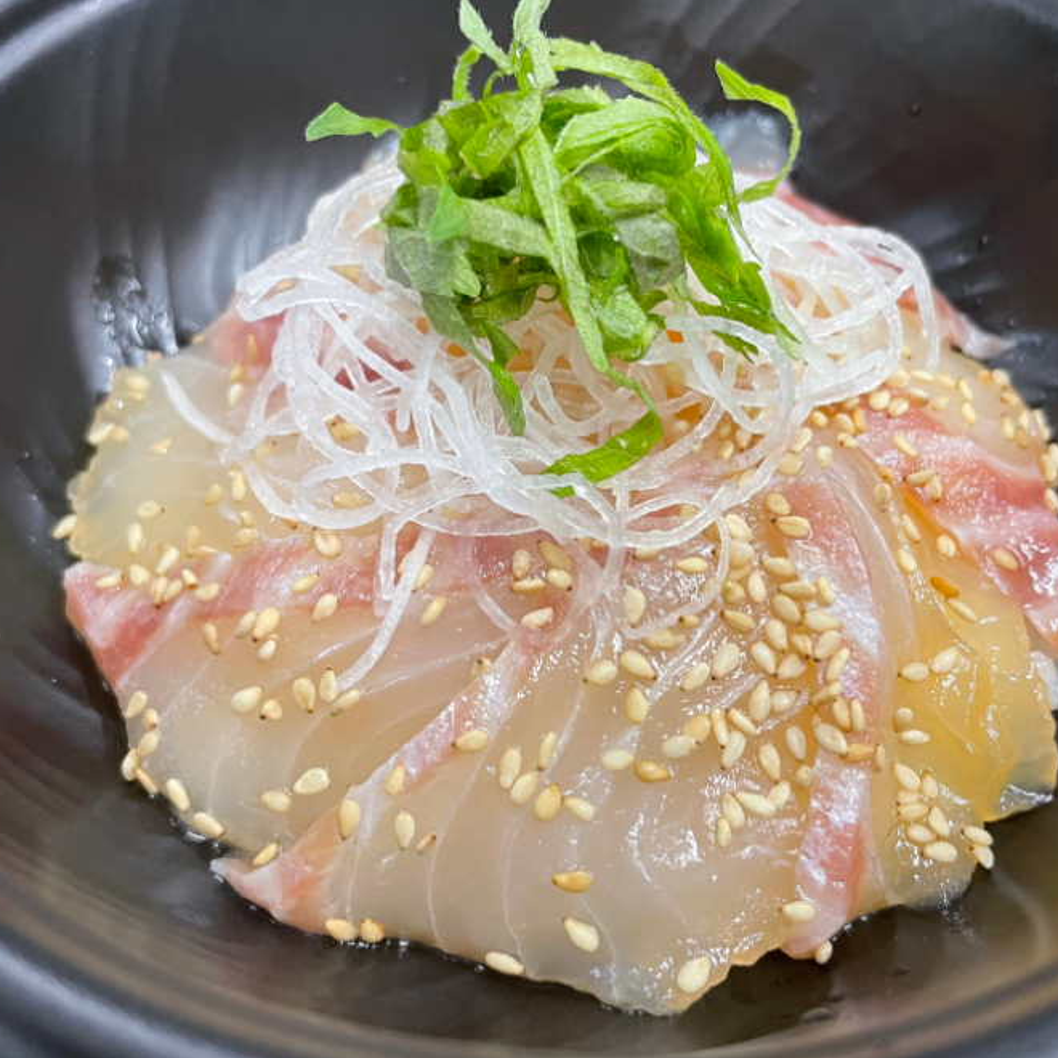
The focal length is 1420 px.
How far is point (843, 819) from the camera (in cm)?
13.8
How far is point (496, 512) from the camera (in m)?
0.15
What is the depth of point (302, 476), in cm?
15.7
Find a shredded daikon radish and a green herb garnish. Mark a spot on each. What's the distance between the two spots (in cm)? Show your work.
Shredded daikon radish: at (561, 393), depth ≈ 15.2 cm
Green herb garnish: at (568, 209), depth ≈ 13.5 cm
Offset across the image ≈ 1.6 cm
Depth offset = 15.2 − 13.5 = 1.7 cm
Straight-line distance = √(offset across the image² + depth offset²) = √(1.6² + 1.7²) = 2.3 cm
